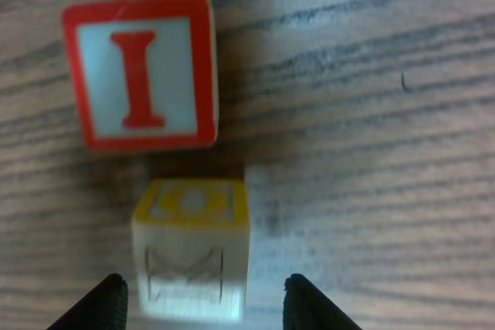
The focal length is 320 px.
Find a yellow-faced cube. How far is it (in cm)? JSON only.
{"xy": [192, 221], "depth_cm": 8.0}
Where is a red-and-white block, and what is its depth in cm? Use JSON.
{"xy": [138, 41], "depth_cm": 6.2}
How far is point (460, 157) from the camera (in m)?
0.096
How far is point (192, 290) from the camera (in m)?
0.084
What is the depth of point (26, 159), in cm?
10.7
